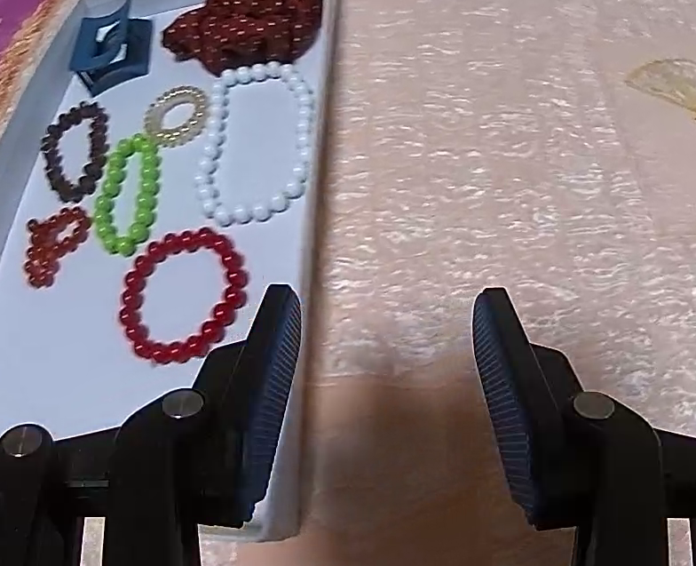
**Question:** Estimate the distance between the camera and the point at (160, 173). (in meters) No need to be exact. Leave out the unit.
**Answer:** 0.28

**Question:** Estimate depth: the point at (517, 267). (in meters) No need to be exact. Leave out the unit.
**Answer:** 0.22

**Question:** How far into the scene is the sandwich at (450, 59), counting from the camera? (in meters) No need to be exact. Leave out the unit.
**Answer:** no sandwich in this image

